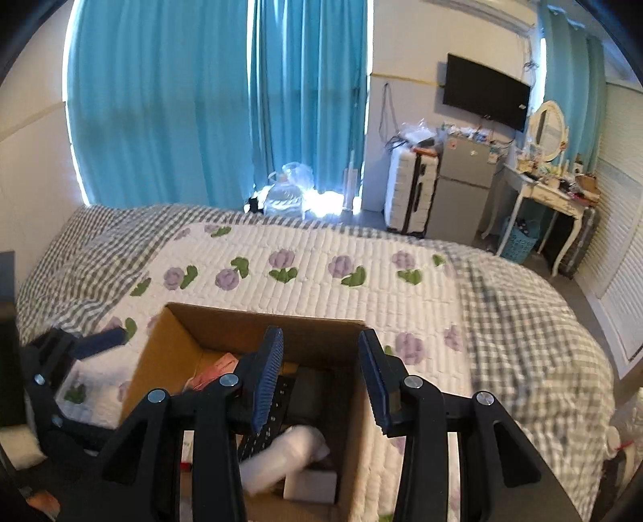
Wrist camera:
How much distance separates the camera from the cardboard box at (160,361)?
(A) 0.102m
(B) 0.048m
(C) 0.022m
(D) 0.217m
D

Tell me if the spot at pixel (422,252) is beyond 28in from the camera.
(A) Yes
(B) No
B

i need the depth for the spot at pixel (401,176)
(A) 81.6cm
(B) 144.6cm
B

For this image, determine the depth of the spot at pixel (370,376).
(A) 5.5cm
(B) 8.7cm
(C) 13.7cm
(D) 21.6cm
B

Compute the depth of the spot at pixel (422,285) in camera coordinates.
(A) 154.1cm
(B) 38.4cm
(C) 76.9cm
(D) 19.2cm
B

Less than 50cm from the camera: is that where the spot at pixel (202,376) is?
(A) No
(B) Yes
B

